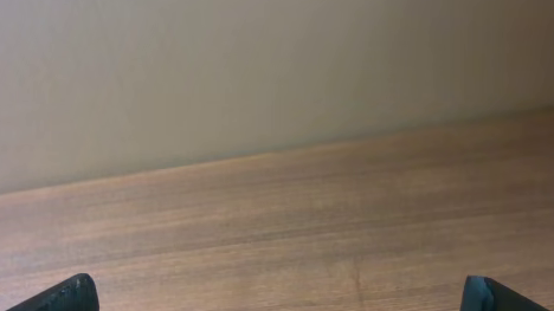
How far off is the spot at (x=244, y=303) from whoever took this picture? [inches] 13.6 inches
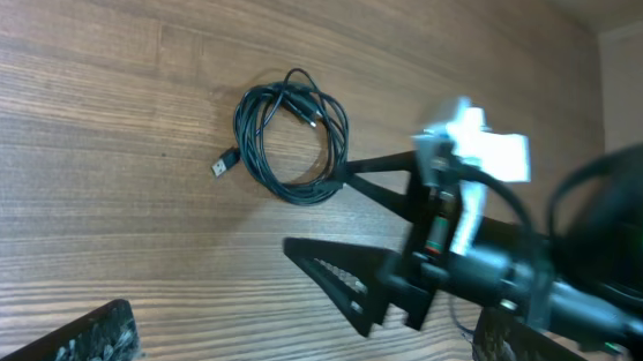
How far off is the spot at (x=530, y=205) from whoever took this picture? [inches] 25.7 inches
